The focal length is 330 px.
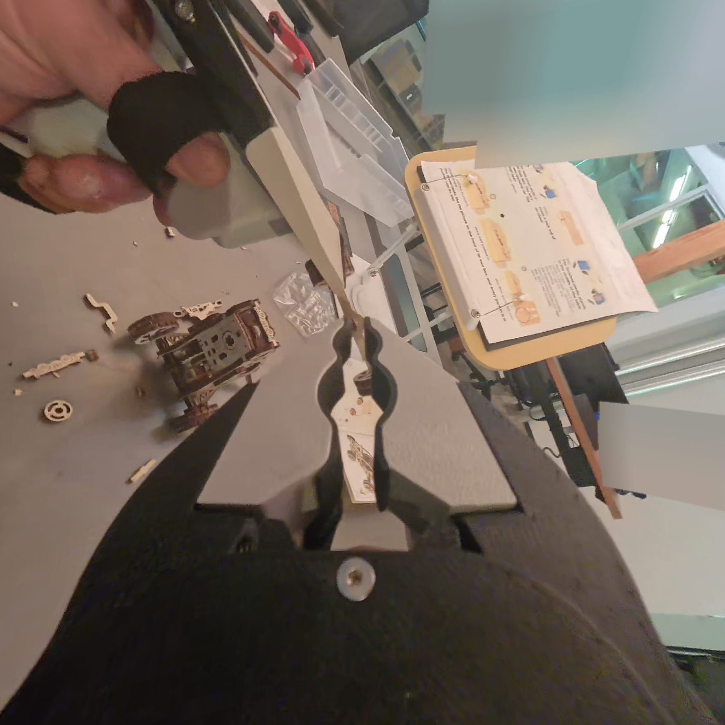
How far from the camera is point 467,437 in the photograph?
7.9 centimetres

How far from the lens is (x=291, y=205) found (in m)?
0.125

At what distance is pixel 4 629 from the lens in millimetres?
160

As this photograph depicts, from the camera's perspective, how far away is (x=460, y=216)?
1.502ft

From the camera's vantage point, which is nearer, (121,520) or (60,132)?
(121,520)

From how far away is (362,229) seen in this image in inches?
26.51

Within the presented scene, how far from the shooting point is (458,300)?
0.421 m

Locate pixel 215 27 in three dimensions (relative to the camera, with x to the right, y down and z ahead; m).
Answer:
(-0.046, -0.105, 0.098)

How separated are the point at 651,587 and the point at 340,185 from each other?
5000mm

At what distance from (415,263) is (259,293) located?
2.929 m

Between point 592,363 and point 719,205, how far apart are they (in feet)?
9.454

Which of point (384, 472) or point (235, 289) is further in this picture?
point (235, 289)

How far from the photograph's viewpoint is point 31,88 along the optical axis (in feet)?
0.362

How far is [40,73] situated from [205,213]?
6.3 centimetres

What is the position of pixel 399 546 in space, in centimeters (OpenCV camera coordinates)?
(4.6, 22.7, 41.9)

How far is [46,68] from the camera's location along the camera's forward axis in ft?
0.346

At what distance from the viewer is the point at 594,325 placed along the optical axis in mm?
454

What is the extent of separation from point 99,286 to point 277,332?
6.61 inches

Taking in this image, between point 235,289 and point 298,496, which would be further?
point 235,289

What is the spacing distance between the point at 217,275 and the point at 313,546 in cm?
27.9

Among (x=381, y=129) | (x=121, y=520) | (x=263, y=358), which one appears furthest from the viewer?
(x=381, y=129)

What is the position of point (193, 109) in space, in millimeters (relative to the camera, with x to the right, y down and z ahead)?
(-59, -88, 110)

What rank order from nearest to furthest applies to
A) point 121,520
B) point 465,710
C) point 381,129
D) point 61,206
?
1. point 465,710
2. point 121,520
3. point 61,206
4. point 381,129
